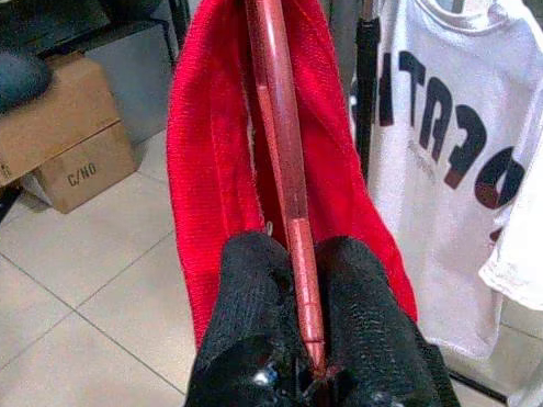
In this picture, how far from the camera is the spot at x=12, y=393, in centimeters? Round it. 98
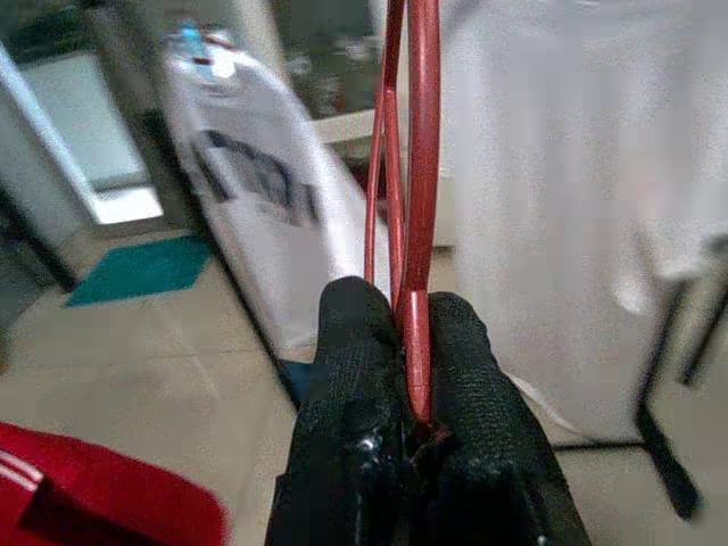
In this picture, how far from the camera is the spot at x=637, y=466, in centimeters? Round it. 84
